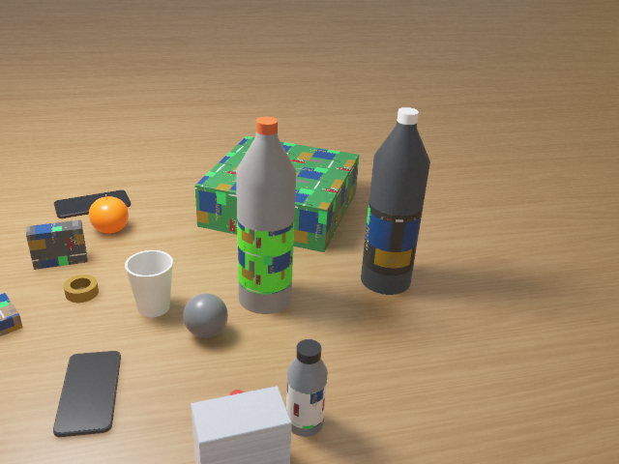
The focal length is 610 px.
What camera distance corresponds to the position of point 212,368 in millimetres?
876

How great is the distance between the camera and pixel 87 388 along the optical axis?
82.3 centimetres

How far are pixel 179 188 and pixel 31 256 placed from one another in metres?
0.377

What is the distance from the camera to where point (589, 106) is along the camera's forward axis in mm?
1933

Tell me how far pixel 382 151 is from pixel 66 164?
0.820m

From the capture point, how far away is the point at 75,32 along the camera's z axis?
2.418m

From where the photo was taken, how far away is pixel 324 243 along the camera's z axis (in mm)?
1136

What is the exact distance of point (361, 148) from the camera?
1.572 metres

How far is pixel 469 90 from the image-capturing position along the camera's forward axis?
2.019m

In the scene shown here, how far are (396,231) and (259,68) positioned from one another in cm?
131.4

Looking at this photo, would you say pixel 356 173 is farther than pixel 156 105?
No

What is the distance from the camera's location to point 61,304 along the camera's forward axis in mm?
982

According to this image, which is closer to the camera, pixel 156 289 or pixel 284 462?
pixel 284 462

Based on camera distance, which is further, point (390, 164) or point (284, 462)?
point (390, 164)

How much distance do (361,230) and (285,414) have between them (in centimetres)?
59.2

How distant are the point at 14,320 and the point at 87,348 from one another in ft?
0.402

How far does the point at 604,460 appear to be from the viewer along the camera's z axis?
2.528 ft

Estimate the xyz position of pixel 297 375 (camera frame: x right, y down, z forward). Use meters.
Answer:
(-0.014, 0.172, 0.737)

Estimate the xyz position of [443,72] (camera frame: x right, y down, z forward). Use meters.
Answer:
(0.474, -0.563, 2.175)

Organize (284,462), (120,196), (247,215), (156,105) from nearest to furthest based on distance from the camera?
(284,462), (247,215), (120,196), (156,105)

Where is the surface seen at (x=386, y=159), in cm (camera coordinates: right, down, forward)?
(11.7, -10.9, 93.3)

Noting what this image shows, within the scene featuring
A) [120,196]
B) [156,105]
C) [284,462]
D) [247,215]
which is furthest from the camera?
[156,105]

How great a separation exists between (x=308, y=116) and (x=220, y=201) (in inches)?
26.33
